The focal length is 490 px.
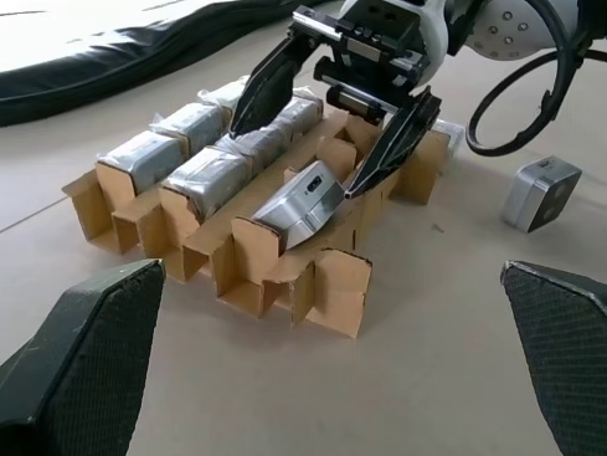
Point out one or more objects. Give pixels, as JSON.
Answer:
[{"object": "cardboard divider tray", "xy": [262, 267]}]

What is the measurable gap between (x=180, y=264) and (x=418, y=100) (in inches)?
6.01

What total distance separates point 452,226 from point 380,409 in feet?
0.476

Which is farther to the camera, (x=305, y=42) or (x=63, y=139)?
(x=63, y=139)

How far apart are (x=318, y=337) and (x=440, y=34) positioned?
16.7 centimetres

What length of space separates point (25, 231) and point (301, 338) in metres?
0.177

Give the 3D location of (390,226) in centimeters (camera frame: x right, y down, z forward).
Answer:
(5.4, 0.0, 30.6)

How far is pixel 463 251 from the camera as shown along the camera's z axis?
289 mm

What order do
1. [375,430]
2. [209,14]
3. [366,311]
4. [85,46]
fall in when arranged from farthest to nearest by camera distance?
[209,14] → [85,46] → [366,311] → [375,430]

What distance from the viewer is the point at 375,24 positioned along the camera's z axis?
0.819 ft

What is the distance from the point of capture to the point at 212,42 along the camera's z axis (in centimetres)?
55.4

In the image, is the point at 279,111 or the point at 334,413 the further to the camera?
the point at 279,111

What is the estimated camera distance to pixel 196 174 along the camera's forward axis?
0.248m

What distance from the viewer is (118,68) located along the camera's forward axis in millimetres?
435

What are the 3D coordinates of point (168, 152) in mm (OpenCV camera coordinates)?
(-77, -43, 276)

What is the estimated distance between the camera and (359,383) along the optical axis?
21.1cm

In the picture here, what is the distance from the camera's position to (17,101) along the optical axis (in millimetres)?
377

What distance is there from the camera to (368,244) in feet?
0.954
